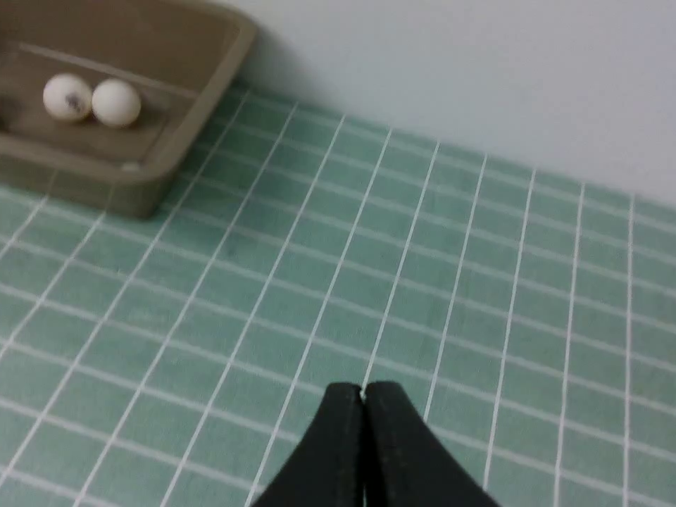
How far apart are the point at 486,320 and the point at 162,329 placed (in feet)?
0.820

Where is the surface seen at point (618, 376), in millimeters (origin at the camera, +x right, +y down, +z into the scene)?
(217, 95, 493)

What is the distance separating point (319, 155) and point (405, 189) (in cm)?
8.6

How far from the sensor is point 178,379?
445 millimetres

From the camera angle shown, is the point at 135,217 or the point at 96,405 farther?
the point at 135,217

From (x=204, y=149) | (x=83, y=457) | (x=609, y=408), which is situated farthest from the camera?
(x=204, y=149)

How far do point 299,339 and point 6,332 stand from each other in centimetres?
20.4

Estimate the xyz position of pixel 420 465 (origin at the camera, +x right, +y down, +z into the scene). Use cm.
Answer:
(1.1, 2.8, 8.5)

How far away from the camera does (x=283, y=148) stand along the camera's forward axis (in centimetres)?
59.1

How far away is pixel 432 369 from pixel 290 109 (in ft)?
0.965

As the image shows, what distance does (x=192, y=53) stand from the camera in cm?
59.0

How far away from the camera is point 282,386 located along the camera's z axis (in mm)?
452

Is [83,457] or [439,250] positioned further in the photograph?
[439,250]

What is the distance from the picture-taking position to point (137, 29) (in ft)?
1.925

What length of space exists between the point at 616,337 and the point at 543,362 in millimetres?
72

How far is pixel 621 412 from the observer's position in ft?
1.559

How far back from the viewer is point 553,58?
53.1cm

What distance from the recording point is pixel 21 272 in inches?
18.83

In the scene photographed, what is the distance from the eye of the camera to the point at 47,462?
1.317ft

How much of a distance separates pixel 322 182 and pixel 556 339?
0.785 feet

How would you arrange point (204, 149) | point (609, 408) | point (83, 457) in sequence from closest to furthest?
1. point (83, 457)
2. point (609, 408)
3. point (204, 149)

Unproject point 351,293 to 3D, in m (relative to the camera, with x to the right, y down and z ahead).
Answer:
(0.011, 0.032, 0.507)

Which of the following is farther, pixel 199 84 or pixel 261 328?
pixel 199 84
